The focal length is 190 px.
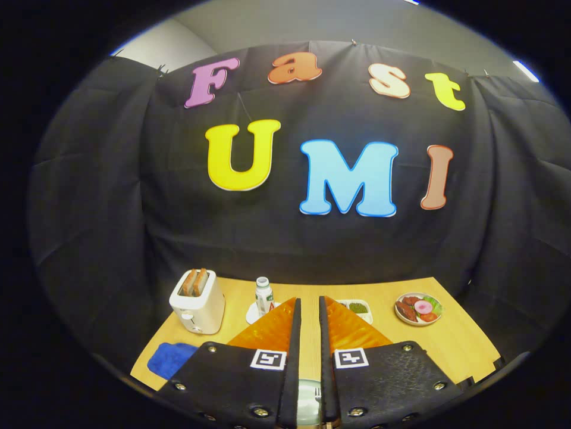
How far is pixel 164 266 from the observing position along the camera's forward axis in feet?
2.711

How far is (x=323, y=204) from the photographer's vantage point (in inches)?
25.21

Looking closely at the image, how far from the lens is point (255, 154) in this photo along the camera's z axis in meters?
0.605

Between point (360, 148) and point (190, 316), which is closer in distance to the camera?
point (190, 316)

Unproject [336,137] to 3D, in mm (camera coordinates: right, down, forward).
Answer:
(158, -287, 556)

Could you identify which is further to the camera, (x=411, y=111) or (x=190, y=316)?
(x=411, y=111)

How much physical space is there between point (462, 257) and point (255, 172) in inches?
41.46

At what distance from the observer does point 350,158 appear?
575 mm

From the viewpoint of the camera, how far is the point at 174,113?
57.2 centimetres

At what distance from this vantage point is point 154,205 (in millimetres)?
714

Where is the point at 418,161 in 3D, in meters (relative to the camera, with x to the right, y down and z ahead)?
(0.468, -0.227, 0.542)

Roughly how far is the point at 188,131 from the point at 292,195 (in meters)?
0.495

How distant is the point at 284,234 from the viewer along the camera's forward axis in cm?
69.8

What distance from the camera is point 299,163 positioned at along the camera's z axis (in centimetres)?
60.2

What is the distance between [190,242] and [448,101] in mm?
1302

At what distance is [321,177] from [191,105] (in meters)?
0.610

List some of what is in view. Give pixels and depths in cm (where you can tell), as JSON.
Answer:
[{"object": "small white rectangular dish", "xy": [358, 307], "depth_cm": 60.3}, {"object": "white two-slot toaster", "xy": [197, 302], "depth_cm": 42.9}, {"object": "green label", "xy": [264, 295], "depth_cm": 47.6}, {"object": "pale round plate", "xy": [308, 402]}, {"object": "blue folded cloth", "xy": [171, 359]}]

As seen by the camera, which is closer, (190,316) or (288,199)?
(190,316)
